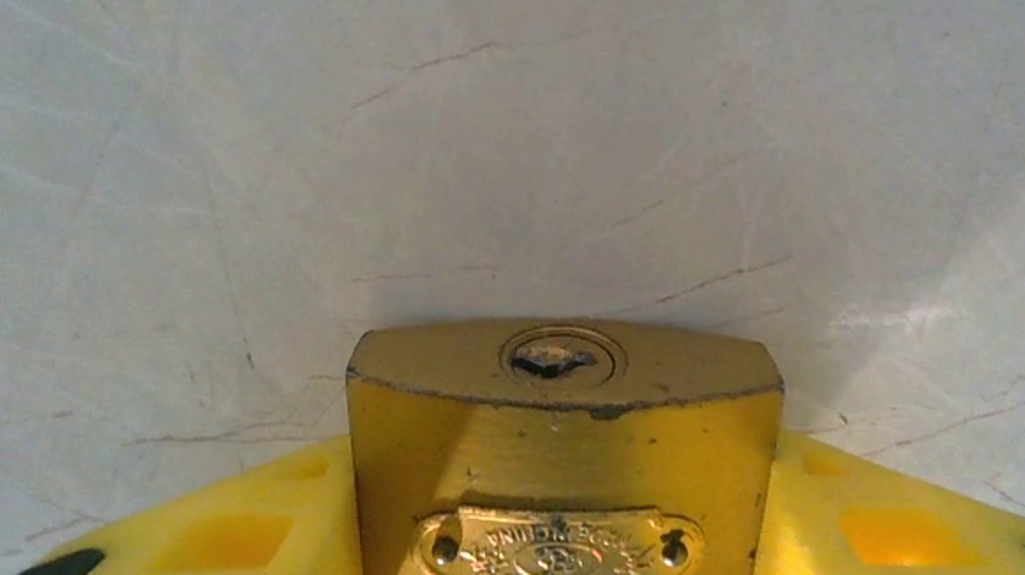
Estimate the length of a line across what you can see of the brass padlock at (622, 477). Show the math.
True span ≈ 4.5 cm
Opposite edges: (357, 477), (768, 477)
Span in the image = 768 − 357 = 411 px
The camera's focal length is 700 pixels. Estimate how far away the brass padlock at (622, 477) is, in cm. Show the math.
Depth = focal length × true span ÷ span in the image = 700 × 4.5 ÷ 411 = 7.7 cm
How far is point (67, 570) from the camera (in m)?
0.060
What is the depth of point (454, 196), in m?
0.080
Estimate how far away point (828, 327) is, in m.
0.087
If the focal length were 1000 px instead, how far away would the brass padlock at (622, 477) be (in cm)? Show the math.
Depth = focal length × true span ÷ span in the image = 1000 × 4.5 ÷ 411 = 10.9 cm
